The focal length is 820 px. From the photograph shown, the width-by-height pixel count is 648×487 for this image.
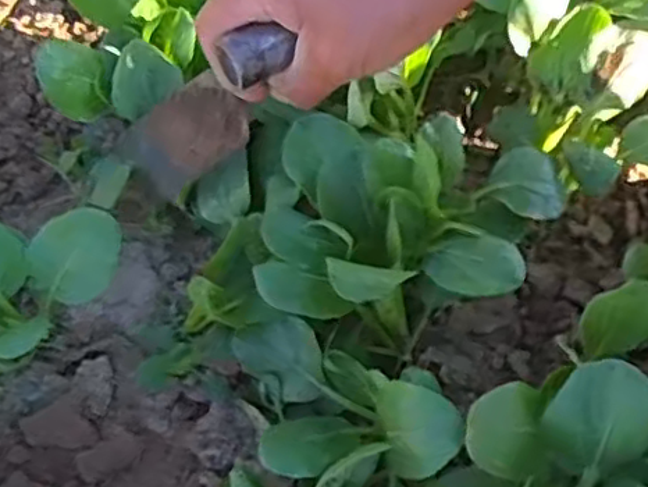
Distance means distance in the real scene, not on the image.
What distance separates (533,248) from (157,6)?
0.960 ft

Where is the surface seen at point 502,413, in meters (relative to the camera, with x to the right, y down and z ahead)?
(0.091, 0.087, 0.419)

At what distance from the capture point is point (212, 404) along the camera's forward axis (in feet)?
1.706

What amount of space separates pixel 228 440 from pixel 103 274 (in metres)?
0.127

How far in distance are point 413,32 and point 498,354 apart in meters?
0.262

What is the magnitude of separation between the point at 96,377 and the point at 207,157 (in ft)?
0.508

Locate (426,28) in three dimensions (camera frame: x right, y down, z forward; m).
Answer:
(0.042, -0.088, 0.335)

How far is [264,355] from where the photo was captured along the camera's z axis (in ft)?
1.624

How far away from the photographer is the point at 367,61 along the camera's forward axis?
0.342 metres

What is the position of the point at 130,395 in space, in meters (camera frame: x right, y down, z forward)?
(-0.122, 0.096, 0.520)

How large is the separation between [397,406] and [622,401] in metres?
0.113

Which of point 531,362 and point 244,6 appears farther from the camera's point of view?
point 531,362

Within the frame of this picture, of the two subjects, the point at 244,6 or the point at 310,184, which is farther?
the point at 310,184

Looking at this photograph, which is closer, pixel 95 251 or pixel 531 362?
pixel 95 251

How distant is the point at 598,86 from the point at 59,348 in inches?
14.88

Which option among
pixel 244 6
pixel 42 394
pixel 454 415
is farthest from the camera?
pixel 42 394

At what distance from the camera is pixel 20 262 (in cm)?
48.3

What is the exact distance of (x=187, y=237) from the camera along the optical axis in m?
0.558

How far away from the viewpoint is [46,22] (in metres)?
0.608

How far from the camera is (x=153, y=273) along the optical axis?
549mm

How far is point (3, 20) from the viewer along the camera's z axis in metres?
0.615

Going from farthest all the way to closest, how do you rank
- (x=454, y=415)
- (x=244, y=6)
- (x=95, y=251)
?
1. (x=95, y=251)
2. (x=454, y=415)
3. (x=244, y=6)

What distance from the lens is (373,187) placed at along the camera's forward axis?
47.4cm
